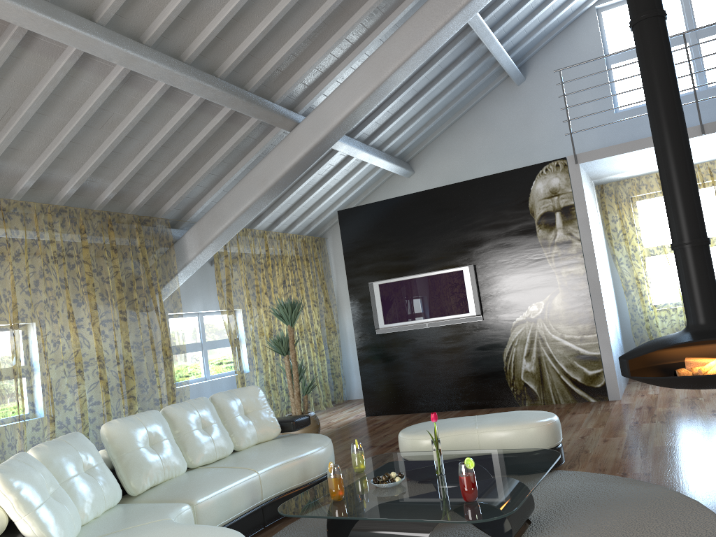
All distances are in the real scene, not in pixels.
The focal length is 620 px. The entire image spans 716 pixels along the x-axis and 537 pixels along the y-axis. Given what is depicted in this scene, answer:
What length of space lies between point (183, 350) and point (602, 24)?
877 centimetres

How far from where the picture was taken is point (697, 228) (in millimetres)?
4201

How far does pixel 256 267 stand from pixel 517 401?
904 cm

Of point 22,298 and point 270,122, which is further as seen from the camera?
point 22,298

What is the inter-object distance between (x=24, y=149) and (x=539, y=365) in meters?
5.36

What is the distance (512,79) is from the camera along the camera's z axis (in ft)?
27.2

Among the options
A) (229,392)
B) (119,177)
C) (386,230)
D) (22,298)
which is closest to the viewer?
(229,392)

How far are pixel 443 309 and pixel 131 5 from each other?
14.7 ft

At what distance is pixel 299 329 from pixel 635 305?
37.4 feet

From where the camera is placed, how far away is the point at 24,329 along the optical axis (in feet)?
31.1

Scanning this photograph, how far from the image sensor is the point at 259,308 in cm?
1868

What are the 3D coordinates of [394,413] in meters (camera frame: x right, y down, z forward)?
(0.44, 1.75, 7.50)

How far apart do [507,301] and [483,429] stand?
2988 mm

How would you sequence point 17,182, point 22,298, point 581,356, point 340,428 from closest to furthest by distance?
point 17,182
point 581,356
point 340,428
point 22,298

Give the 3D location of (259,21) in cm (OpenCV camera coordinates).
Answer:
(-82, -206, 516)

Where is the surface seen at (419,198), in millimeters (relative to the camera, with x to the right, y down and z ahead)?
(731, -831, 7406)

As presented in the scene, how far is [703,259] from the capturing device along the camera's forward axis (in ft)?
13.7

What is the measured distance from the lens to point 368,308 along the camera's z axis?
7.68 meters

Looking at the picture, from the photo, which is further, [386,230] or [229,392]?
[386,230]

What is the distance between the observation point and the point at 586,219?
21.5ft

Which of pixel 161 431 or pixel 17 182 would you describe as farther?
pixel 17 182

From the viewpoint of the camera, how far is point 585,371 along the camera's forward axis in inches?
257

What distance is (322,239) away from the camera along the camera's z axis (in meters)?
16.1
